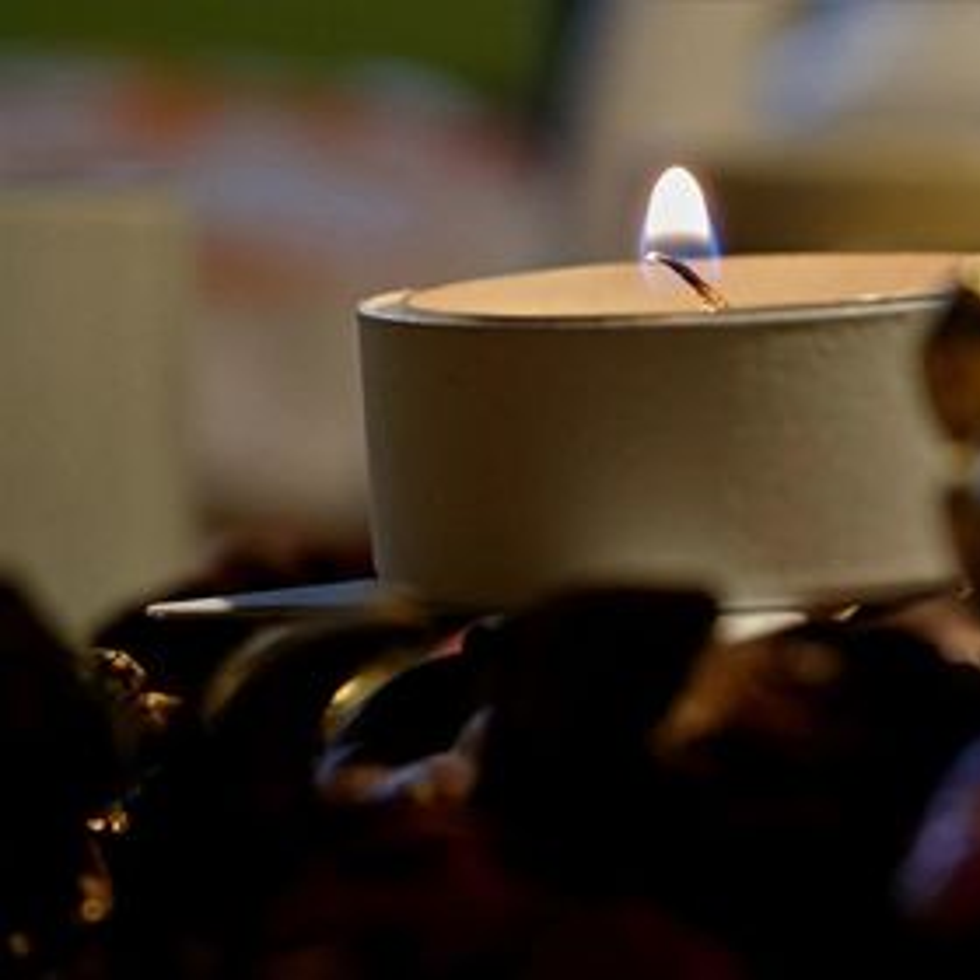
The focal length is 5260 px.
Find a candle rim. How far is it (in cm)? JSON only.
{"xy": [694, 316], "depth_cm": 31.4}
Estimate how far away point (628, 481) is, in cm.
31.6
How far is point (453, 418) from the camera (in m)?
0.319
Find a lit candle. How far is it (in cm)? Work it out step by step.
Location: (659, 428)
Edge pixels: (372, 435), (932, 421)
Apparent size = √((932 − 372)² + (435 − 421)²) = 560 px
True size ≈ 3.4 cm
Depth = focal length × true size / apparent size = 5260 × 3.4 / 560 = 31.9 cm
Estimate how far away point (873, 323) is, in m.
0.318
